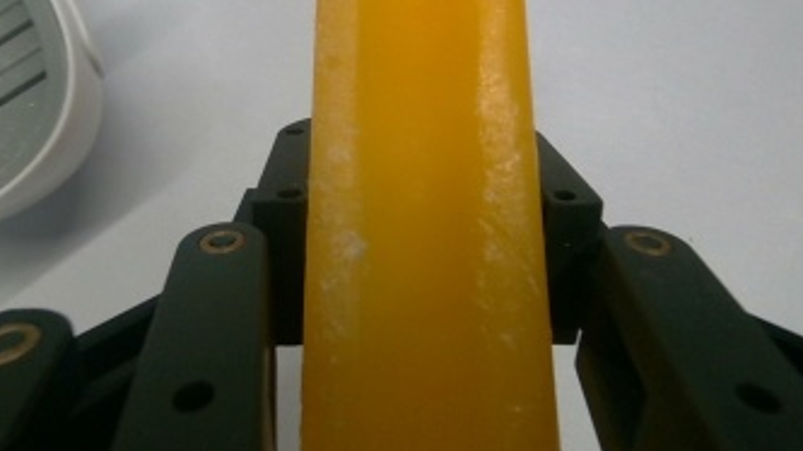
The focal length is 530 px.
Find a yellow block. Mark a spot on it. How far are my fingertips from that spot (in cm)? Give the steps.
Where the fingertips would meet: at (394, 151), depth ≈ 10.8 cm
Yellow block: at (430, 391), depth ≈ 6.9 cm
Forward = object depth - fingertip depth = 6.9 - 10.8 = -3.9 cm
Right of the fingertips ≈ 0.3 cm
Down from the fingertips ≈ 3.4 cm
Total distance = √(forward² + right² + down²) = √((-3.9)² + 0.3² + 3.4²) = 5.2 cm
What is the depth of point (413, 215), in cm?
7.5
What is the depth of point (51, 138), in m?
0.136
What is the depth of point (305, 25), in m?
0.211
